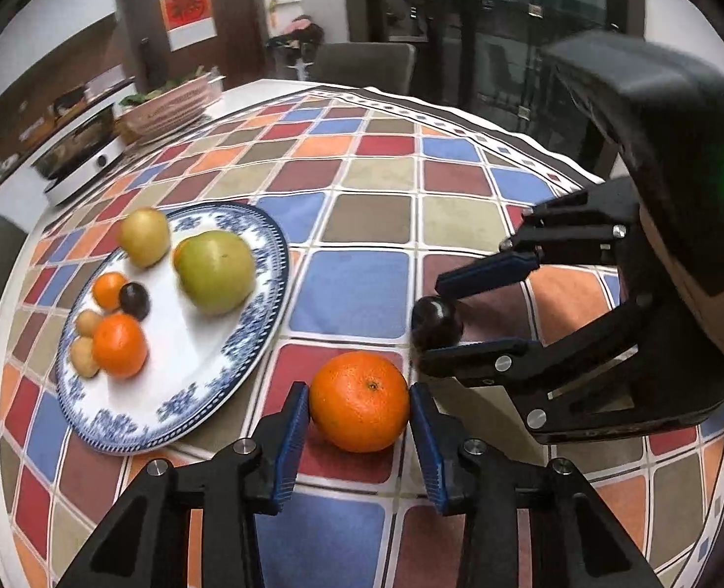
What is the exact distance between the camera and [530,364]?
9.5cm

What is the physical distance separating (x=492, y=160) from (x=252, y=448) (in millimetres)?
351

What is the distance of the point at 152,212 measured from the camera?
201mm

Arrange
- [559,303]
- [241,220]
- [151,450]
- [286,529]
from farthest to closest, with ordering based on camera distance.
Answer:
[241,220]
[559,303]
[151,450]
[286,529]

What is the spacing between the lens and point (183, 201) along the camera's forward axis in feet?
0.942

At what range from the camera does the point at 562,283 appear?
180mm

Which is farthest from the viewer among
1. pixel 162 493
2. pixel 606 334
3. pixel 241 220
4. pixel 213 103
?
pixel 213 103

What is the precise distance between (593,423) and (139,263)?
29.3 cm

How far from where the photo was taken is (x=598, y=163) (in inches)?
33.24

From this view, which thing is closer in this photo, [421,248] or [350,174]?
[421,248]

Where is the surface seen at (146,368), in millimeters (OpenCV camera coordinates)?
(-137, 45, 152)

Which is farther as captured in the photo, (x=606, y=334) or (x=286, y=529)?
(x=286, y=529)

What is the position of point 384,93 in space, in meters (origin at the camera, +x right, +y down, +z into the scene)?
(0.046, -0.404, 0.513)

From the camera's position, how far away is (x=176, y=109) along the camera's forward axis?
1.561 ft

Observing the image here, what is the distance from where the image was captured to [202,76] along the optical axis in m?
0.473

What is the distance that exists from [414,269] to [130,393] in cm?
20.1

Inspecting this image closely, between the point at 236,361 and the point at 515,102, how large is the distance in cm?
142.3

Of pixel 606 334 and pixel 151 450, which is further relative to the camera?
pixel 151 450

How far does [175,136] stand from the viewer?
50.6 cm

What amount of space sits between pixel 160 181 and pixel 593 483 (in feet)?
1.769

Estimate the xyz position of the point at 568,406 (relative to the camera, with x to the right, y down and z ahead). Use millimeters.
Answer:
(67, 35, 76)

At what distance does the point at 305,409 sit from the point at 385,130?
14.65 inches

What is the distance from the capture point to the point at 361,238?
0.216 meters
